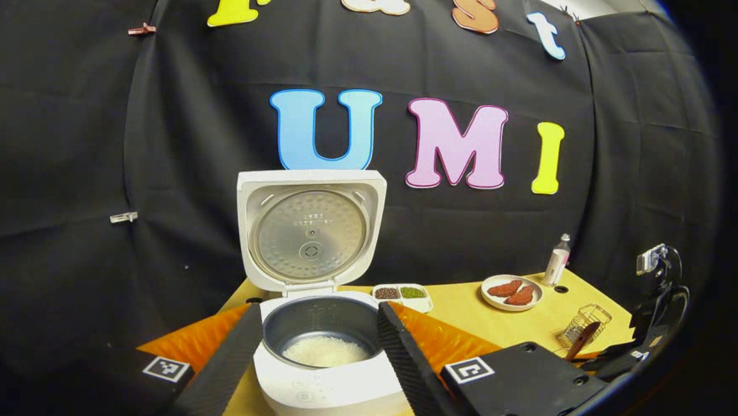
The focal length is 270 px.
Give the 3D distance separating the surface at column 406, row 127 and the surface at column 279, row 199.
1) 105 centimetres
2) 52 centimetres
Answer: 2) 52 centimetres
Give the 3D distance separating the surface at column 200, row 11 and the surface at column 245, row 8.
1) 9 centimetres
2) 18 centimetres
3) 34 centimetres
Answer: 2) 18 centimetres
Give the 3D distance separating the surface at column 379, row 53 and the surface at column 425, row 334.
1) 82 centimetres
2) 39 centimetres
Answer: 1) 82 centimetres
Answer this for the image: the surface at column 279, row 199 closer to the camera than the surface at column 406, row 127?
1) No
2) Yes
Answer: 2) Yes
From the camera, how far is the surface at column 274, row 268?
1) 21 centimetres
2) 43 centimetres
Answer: 2) 43 centimetres
